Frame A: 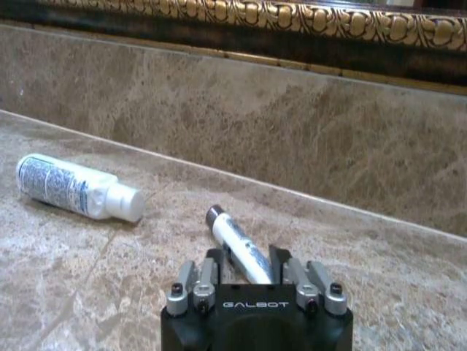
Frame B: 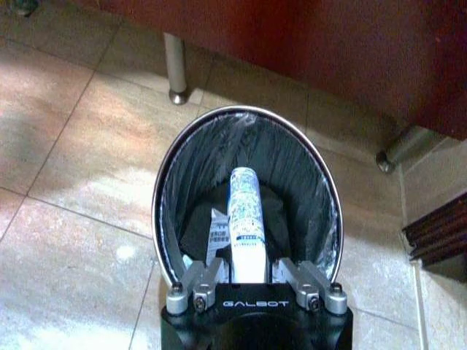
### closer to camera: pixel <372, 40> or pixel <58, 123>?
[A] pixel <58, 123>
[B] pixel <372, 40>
B

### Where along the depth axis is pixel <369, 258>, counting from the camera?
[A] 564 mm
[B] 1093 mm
A

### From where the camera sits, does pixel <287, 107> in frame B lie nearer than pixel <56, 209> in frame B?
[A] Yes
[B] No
B

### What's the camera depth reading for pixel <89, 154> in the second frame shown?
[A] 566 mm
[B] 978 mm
A

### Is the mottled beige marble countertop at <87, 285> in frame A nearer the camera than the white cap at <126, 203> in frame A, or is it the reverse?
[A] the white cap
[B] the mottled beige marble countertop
B

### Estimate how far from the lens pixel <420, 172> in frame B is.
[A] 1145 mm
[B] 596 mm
B

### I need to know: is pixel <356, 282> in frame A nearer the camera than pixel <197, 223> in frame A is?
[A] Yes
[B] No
A

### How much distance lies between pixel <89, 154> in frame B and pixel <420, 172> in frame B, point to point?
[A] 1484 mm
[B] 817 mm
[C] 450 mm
B

